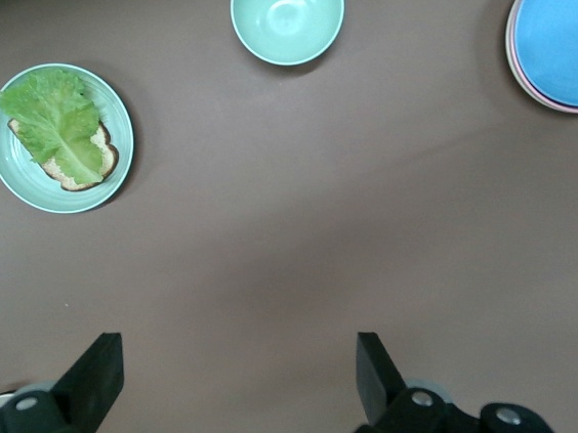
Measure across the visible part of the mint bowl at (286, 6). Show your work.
Physical span ≈ 13.4 cm
Edge pixels: (231, 6), (343, 6)
Apparent span = 343 - 231 = 112 px
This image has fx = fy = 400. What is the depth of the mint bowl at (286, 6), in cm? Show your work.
Distance = focal length * physical span / apparent span = 400 * 13.4 / 112 = 47.9 cm
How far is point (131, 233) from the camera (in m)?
0.56
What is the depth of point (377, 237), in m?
0.55
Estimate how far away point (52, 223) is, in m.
0.56
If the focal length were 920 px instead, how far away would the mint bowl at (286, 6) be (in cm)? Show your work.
Distance = focal length * physical span / apparent span = 920 * 13.4 / 112 = 110.1 cm
